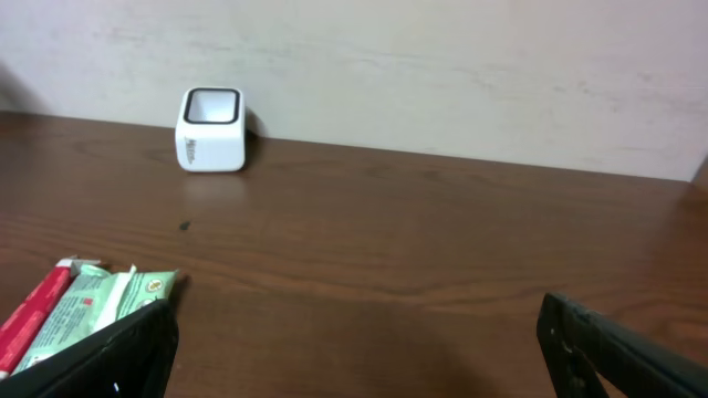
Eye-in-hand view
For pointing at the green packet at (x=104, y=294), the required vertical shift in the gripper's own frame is down.
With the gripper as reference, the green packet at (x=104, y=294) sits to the left.
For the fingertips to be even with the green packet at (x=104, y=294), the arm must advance 0.141 meters.
